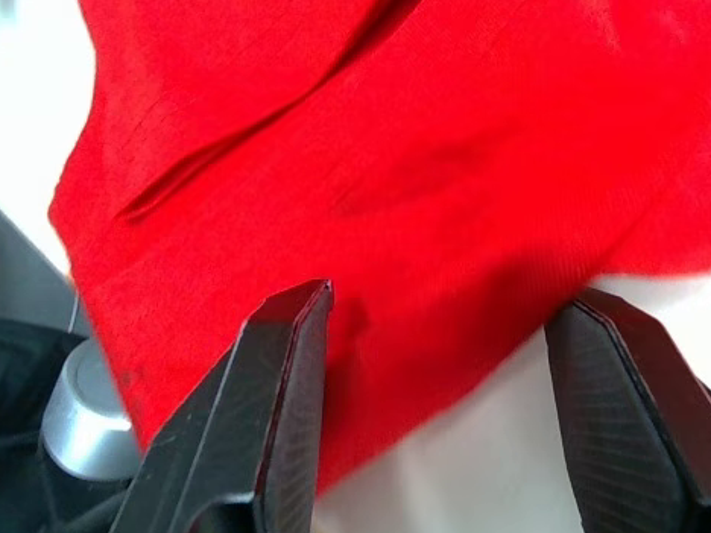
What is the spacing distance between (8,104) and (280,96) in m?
0.140

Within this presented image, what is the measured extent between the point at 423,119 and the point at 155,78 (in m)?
0.064

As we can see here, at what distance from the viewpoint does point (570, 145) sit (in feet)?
0.294

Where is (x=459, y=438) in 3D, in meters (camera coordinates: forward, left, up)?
(0.108, -0.019, -0.031)

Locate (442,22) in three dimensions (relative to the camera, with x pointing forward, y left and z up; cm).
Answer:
(10.0, -1.5, 4.2)

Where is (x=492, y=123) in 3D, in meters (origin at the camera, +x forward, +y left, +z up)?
(0.095, -0.023, 0.023)

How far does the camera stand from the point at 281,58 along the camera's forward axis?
0.119 meters

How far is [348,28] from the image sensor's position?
11.2cm

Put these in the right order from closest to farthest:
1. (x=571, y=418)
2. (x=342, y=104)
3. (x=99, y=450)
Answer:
(x=571, y=418)
(x=342, y=104)
(x=99, y=450)

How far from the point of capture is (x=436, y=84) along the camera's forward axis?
10.0 centimetres

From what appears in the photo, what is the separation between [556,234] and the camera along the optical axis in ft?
0.285

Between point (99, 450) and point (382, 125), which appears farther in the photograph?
point (99, 450)

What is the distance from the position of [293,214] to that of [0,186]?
14.2cm

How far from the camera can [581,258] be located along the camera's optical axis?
0.280 ft

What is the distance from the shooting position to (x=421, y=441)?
0.112m

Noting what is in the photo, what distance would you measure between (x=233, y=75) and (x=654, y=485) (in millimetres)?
105

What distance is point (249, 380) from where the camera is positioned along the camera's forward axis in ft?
0.230

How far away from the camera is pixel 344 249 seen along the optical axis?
0.362 feet

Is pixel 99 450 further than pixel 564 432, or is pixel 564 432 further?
pixel 99 450

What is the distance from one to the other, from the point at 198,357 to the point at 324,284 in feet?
0.132

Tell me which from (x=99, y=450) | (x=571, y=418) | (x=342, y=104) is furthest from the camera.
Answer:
(x=99, y=450)

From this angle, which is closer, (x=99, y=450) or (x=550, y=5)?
(x=550, y=5)
